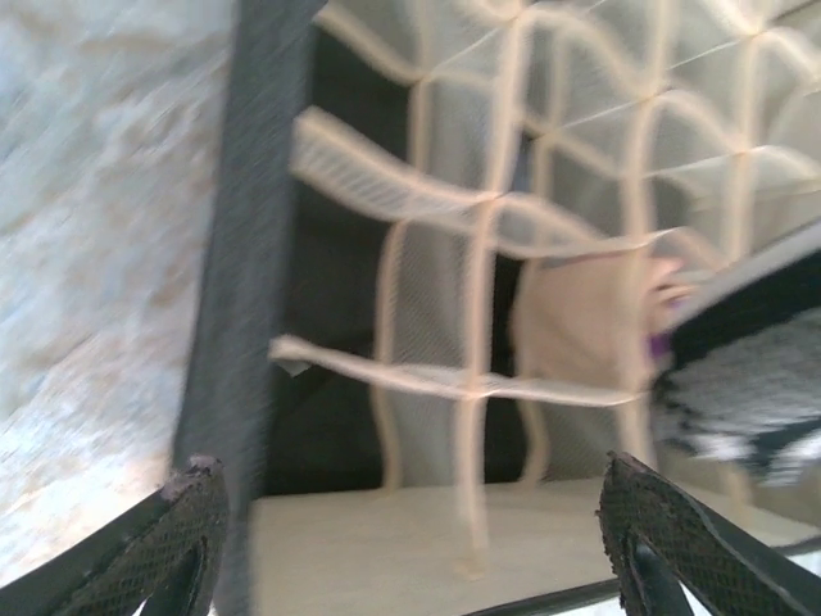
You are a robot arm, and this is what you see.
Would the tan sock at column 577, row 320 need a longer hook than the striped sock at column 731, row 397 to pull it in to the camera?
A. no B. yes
B.
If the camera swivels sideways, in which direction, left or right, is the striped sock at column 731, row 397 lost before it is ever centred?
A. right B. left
B.
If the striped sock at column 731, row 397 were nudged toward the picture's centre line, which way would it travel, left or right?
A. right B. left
B.
